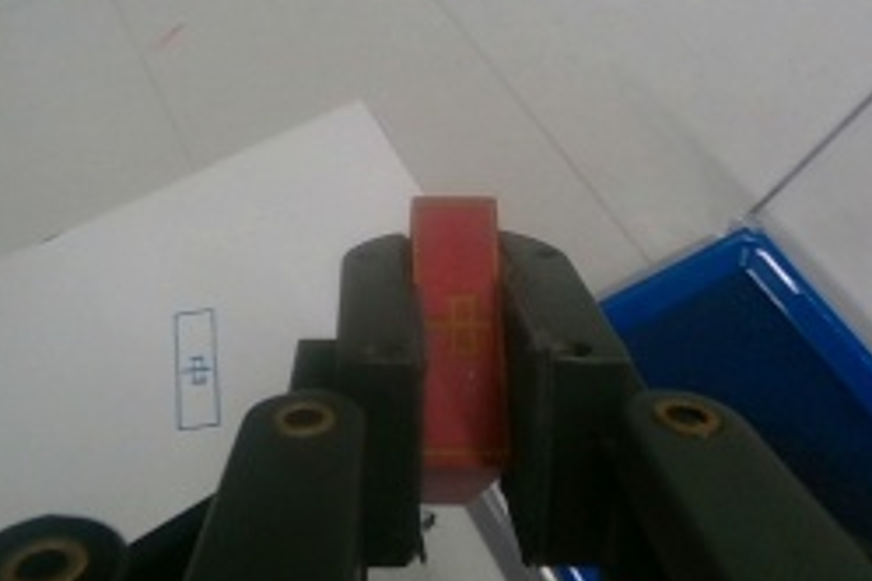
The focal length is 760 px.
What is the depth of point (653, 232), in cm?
19.5
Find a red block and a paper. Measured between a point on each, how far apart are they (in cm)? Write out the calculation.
Red block: pixel (457, 232), depth ≈ 9.9 cm
Paper: pixel (54, 383), depth ≈ 18.0 cm
Gap across the image ≈ 9.3 cm
Depth gap = 18.0 - 9.9 = 8.1 cm
Distance = sqrt(gap across the image^2 + depth gap^2) = sqrt(9.3^2 + 8.1^2) = 12.3 cm
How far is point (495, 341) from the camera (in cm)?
9.1
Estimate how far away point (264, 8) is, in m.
0.242
